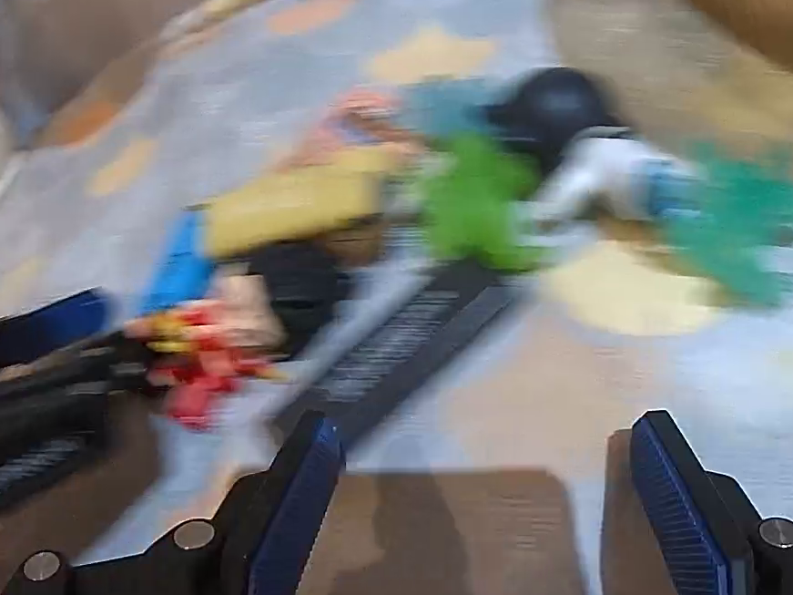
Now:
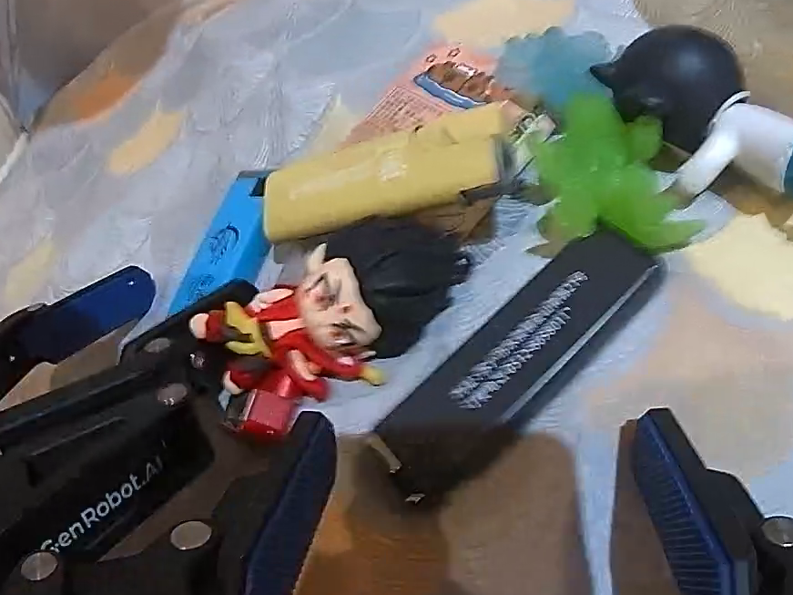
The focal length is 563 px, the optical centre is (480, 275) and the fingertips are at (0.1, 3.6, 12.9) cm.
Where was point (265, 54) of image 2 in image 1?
[226, 91]
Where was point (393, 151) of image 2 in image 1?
[303, 183]
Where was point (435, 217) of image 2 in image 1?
[334, 241]
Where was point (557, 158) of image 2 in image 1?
[439, 190]
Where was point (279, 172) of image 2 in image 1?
[222, 199]
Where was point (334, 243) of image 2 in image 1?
[255, 262]
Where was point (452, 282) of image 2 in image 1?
[337, 298]
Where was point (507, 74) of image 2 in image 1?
[409, 115]
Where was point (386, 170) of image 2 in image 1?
[296, 200]
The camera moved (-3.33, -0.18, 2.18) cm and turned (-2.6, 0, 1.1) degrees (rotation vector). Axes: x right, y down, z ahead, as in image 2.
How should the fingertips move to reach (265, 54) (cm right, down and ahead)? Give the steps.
Same point in image 1: (226, 91)
Lens distortion: too large to triangulate
Estimated depth ≈ 22.6 cm
Right of the camera ≈ -9.7 cm
Down from the camera ≈ -9.9 cm
Offset = (right, down, depth) - fingertips = (-9.7, -9.9, 22.6) - (0.1, 3.6, 12.9) = (-9.8, -13.5, 9.7) cm
Between the fingers? no
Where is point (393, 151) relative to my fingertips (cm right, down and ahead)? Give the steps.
Same point in image 1: (303, 183)
Lens distortion: too large to triangulate
Estimated depth ≈ 14.2 cm
Right of the camera = (x - centre x) × depth / focal length = (393 - 480) × 14.2 / 563 = -2.2 cm
Down from the camera = (y - centre y) × depth / focal length = (151 - 275) × 14.2 / 563 = -3.1 cm
Offset = (right, down, depth) - fingertips = (-2.2, -3.1, 14.2) - (0.1, 3.6, 12.9) = (-2.3, -6.7, 1.3) cm
Between the fingers? no
